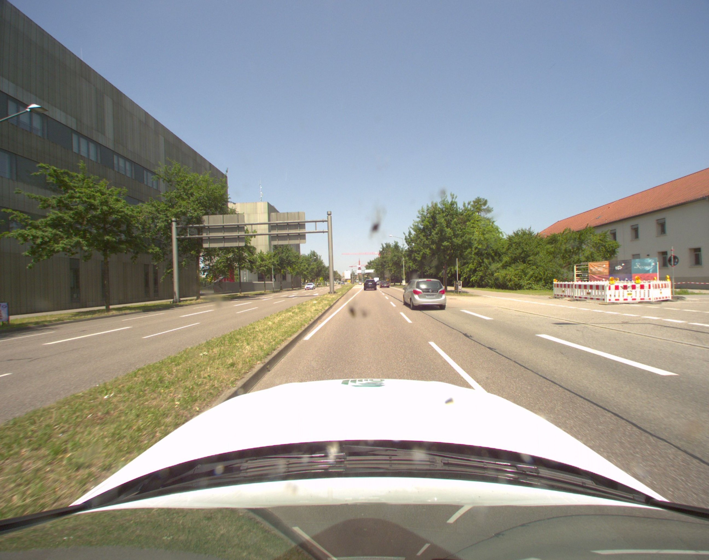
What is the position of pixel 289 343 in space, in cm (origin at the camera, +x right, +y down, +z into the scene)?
(-158, 146, 599)

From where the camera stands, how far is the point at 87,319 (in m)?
15.2

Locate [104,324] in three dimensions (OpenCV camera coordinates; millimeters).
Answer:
(-12567, 2219, 13065)

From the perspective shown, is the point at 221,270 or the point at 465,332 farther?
the point at 221,270

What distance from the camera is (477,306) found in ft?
47.1

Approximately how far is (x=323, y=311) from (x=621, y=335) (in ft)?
32.5

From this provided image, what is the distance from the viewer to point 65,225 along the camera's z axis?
57.0 ft

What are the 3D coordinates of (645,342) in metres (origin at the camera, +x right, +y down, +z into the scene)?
(6.64, 1.47, 6.16)

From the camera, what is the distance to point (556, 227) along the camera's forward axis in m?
52.9

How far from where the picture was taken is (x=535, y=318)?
9.90m

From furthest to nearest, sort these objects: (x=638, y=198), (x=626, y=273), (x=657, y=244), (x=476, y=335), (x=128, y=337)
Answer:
(x=638, y=198) > (x=657, y=244) > (x=626, y=273) > (x=128, y=337) > (x=476, y=335)

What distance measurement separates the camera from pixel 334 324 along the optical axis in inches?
360

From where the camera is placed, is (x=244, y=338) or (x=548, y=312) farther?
(x=548, y=312)

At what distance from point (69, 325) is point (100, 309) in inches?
377

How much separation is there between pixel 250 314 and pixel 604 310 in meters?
16.1

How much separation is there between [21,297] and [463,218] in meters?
35.8

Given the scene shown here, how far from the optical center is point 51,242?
52.2 ft

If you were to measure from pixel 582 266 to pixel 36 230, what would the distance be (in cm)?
4017

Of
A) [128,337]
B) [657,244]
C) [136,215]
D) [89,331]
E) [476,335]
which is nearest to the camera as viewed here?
[476,335]

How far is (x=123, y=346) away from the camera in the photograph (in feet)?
23.1

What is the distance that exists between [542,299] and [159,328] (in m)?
20.8

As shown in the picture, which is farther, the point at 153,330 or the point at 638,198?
the point at 638,198

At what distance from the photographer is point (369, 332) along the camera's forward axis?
25.2ft
